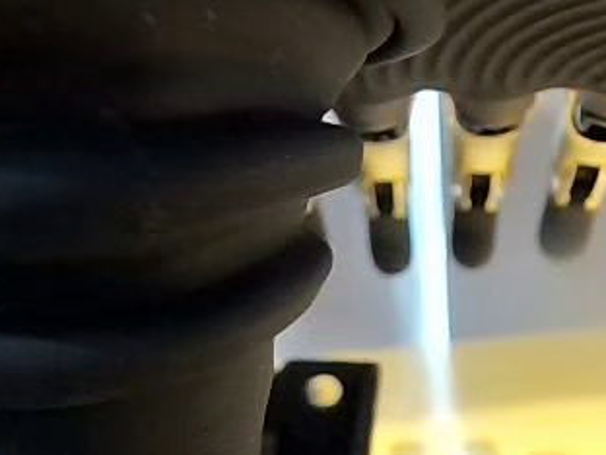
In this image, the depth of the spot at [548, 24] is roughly 3.3in.
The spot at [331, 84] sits 2.6in from the camera.
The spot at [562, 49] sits 3.5in from the camera.
